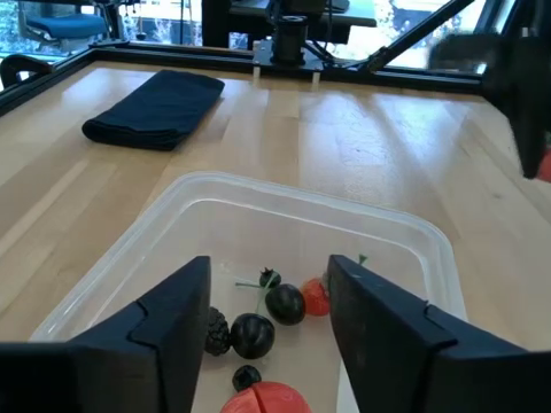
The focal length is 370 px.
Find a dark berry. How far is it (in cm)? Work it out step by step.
Position in the image: (217, 344)
Edge pixels: (216, 355), (221, 313)
Span in the image = sqrt((221 - 216)**2 + (355 - 313)**2) = 42 px
Actual span ~ 2.5 cm
Distance from the camera = focal length * actual span / span in the image = 370 * 2.5 / 42 = 22.0 cm
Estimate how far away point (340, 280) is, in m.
0.091
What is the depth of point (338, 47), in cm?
94.0
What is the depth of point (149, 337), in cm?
6.1
